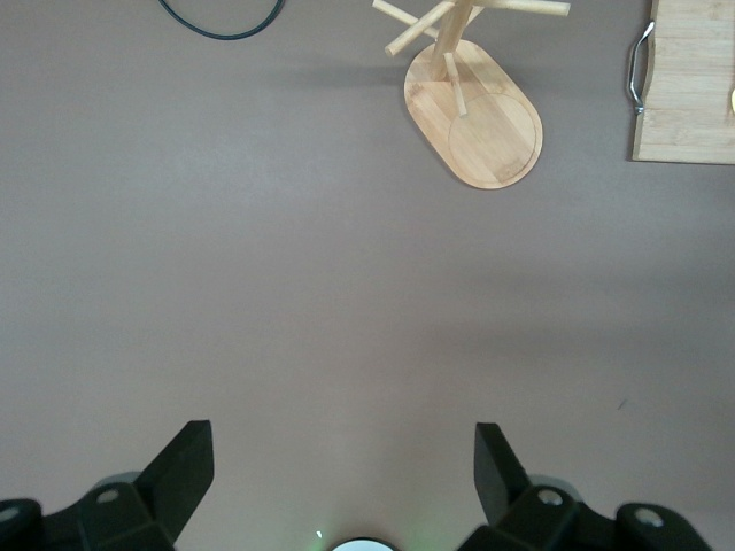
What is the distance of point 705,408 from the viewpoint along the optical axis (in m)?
0.664

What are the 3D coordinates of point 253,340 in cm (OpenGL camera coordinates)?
(-17.9, -9.1, -67.8)

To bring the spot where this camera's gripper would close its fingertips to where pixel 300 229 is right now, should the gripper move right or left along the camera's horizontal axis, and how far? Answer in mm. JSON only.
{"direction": "left", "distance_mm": 93}

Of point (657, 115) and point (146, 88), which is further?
point (146, 88)

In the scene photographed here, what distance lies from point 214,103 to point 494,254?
0.453 metres

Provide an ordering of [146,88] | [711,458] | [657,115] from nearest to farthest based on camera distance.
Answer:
[657,115] → [146,88] → [711,458]

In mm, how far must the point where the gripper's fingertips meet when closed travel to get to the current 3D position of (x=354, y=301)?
499

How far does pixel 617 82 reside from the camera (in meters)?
0.600

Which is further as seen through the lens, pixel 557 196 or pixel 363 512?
pixel 363 512

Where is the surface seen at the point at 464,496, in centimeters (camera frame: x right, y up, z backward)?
(14.8, -34.3, -70.2)

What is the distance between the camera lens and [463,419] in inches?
26.88

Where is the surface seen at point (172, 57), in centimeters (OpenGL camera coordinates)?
(-27.9, 31.3, -62.0)

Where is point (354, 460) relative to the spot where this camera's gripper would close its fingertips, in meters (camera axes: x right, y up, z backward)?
(-0.016, -0.223, -0.537)

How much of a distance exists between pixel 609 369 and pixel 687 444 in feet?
0.572

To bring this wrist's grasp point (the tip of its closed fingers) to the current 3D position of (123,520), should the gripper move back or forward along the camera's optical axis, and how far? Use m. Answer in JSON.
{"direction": "back", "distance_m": 0.066}

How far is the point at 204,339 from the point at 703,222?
0.746 meters

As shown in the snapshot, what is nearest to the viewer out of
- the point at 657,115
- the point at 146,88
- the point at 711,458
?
the point at 657,115

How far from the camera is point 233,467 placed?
0.712 meters

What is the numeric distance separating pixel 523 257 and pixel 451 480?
36.5 cm

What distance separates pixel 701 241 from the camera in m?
0.627

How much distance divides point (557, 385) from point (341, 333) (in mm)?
334

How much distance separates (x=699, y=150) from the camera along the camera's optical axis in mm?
595

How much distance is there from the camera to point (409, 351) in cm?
67.0

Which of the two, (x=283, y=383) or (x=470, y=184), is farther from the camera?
(x=283, y=383)

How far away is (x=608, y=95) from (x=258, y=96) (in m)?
0.482

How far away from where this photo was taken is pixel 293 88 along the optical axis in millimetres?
620

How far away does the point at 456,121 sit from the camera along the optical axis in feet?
1.992
